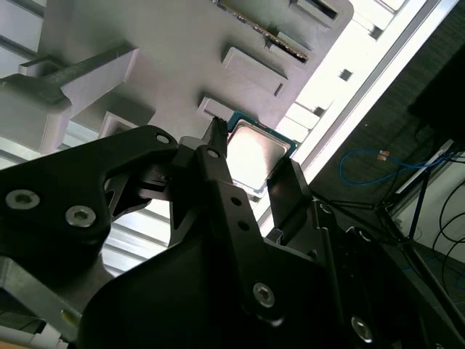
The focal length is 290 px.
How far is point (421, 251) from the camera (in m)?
1.37
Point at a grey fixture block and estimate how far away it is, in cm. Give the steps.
Position in the image: (236, 61)
Endpoints: (226, 55), (283, 89)
Size in pixels = √((283 - 226)² + (89 - 55)²) = 66 px
Physical size ≈ 5.6 cm
Distance = focal length × physical size / size in pixels = 290 × 5.6 / 66 = 24.6 cm
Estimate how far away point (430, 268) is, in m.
1.44
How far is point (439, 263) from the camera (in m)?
1.42
